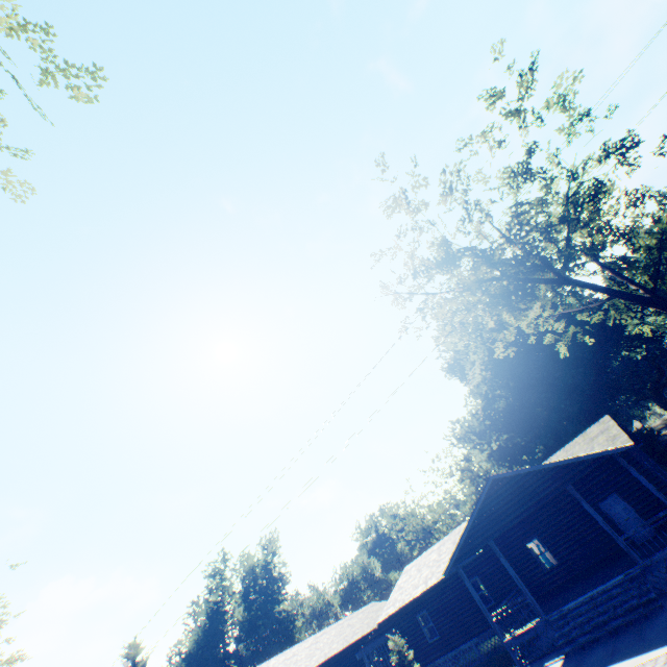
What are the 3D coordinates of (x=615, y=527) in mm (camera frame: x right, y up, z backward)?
(15163, -10454, -17938)

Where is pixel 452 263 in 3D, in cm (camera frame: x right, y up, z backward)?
(609, 359, -1702)

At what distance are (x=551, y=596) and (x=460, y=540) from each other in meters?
6.69

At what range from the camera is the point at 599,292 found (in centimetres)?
1598

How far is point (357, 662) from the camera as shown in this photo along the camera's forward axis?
29.6m

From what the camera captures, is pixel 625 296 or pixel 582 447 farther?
pixel 582 447

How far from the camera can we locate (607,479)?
18578mm

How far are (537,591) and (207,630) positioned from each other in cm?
7558

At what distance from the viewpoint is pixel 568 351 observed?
132ft

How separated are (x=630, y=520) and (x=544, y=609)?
649 centimetres

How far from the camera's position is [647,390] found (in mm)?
66125

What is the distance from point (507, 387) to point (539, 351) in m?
6.93

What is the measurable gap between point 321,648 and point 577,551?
2425cm

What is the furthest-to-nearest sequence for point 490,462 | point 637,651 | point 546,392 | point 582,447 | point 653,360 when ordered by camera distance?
point 653,360 → point 490,462 → point 546,392 → point 582,447 → point 637,651

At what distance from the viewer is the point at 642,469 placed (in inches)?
697

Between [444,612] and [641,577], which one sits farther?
[444,612]

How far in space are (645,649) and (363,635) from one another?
27567 mm

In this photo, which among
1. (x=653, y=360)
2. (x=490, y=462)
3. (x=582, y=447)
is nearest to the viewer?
(x=582, y=447)

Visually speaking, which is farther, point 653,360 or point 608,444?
point 653,360

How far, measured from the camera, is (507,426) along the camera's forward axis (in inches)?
1448

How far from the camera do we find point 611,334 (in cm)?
4303

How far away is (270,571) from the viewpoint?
245ft

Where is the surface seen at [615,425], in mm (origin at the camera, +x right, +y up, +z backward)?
(17355, -5678, -20531)
